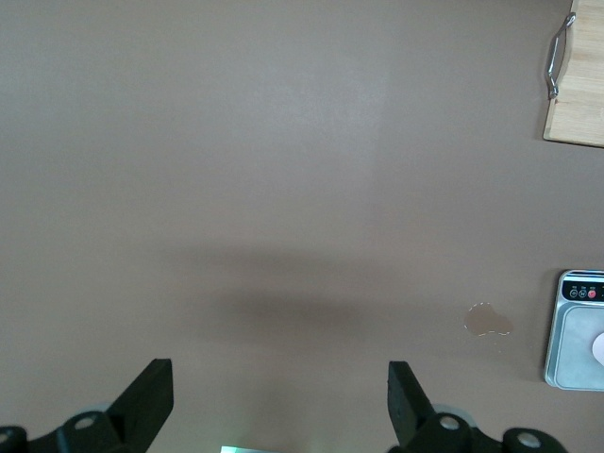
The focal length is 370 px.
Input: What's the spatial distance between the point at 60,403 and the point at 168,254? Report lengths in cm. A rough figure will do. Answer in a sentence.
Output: The distance of the point at 60,403 from the point at 168,254 is about 34 centimetres.
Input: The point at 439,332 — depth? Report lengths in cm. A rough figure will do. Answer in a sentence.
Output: The range from the camera to the point at 439,332 is 61 centimetres.
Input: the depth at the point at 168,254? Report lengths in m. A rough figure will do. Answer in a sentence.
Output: The distance between the lens and the point at 168,254 is 0.59 metres.
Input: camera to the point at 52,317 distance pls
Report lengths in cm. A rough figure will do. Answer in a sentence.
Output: Relative to the camera, the point at 52,317 sits at a depth of 61 centimetres.
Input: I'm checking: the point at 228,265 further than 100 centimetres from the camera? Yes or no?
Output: no
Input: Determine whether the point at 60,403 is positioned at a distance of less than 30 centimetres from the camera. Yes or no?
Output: no
